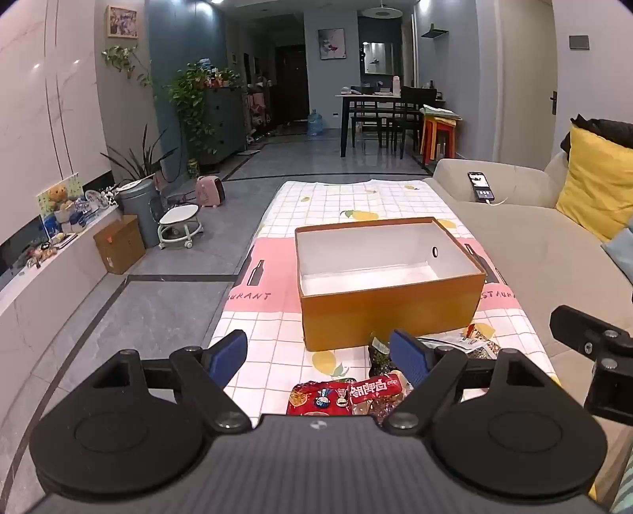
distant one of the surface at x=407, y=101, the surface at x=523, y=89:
The surface at x=407, y=101
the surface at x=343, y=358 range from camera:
0.44 meters
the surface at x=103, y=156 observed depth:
1.56 meters
